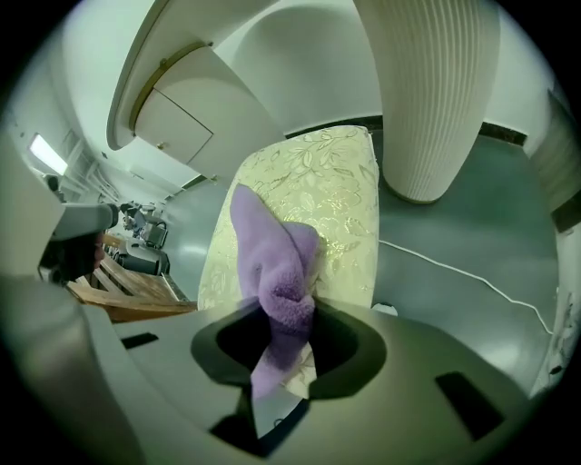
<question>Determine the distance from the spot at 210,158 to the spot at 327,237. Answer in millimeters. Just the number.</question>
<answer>472</answer>
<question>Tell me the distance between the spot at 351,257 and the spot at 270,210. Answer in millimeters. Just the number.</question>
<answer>104</answer>
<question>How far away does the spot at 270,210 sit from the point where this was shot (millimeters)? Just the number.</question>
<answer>162</answer>
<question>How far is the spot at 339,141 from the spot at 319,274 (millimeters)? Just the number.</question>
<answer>158</answer>
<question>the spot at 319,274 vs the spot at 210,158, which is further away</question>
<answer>spot at 210,158</answer>
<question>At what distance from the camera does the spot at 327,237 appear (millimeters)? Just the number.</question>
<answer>119</answer>
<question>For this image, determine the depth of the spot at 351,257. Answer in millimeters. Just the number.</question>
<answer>106</answer>
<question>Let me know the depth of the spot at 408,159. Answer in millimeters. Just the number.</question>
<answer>294</answer>
